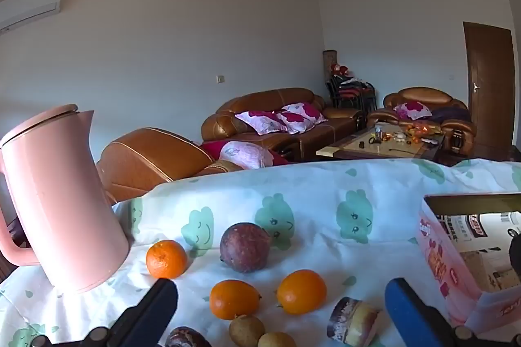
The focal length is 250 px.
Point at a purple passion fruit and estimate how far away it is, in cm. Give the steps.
Pixel: (244, 247)
Opposite edges: (220, 241), (269, 253)
Size in the image = √((269 - 220)² + (253 - 241)²) = 50 px
Real size ≈ 4.7 cm
Depth = focal length × real size / size in the image = 250 × 4.7 / 50 = 23.5 cm
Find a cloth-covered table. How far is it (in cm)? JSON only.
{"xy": [328, 195], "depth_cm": 27.8}
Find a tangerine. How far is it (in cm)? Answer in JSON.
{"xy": [166, 259], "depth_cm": 23.2}
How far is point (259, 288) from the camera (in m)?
0.22
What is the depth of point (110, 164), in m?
1.25
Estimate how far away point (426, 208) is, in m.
0.22
